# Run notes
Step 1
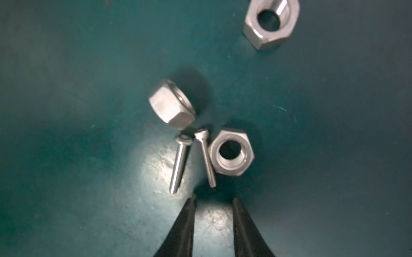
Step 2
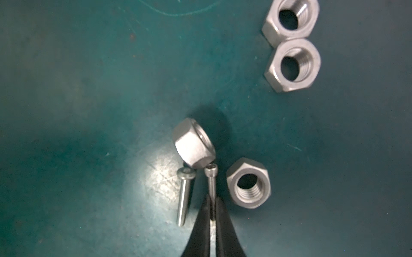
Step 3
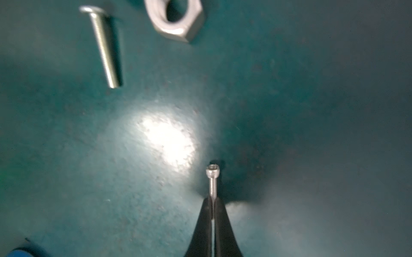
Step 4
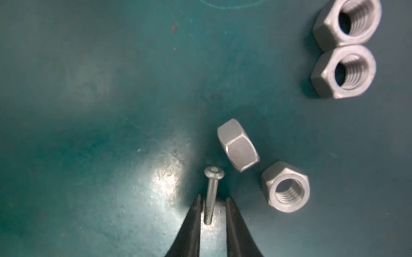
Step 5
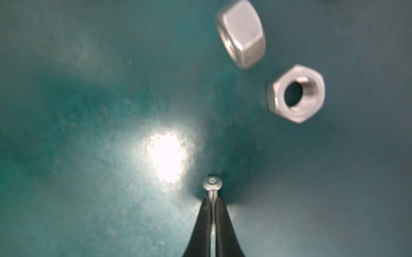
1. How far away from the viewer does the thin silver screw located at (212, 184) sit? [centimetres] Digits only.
9.3
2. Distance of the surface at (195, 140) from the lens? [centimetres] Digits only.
9.2
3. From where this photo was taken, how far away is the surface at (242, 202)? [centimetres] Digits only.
9.9
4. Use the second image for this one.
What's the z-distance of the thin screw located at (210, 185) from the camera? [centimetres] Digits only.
8.9
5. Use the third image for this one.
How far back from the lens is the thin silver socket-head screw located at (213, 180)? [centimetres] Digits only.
9.0
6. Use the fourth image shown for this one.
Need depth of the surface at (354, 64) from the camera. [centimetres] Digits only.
7.8
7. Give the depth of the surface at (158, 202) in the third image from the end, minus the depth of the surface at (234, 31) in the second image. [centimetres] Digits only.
2.0
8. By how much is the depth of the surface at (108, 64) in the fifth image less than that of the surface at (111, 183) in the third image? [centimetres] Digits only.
2.2
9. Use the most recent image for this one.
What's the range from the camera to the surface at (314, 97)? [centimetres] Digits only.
7.4
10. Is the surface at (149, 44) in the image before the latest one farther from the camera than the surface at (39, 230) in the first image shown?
no
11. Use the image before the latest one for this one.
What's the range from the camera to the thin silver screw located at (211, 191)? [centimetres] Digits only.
8.9
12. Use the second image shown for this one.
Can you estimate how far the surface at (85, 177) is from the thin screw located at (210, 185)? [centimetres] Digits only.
8.7
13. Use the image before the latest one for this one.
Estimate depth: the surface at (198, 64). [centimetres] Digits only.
8.7
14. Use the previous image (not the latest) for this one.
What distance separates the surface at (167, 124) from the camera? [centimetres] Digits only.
9.2
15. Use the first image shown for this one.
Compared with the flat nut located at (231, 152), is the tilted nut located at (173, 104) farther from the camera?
no
